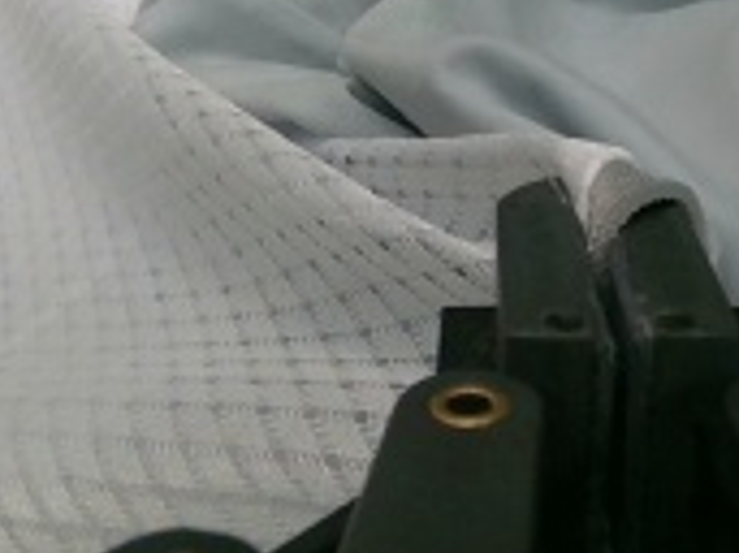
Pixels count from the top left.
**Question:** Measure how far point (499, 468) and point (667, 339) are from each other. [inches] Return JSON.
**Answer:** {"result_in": 0.8}

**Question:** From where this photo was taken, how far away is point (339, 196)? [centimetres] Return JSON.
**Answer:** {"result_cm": 15.7}

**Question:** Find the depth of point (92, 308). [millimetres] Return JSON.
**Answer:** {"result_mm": 198}

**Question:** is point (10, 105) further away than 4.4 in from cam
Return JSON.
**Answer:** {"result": true}

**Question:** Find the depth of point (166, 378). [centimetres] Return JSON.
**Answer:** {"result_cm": 17.7}

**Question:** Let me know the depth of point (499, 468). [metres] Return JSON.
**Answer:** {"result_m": 0.065}

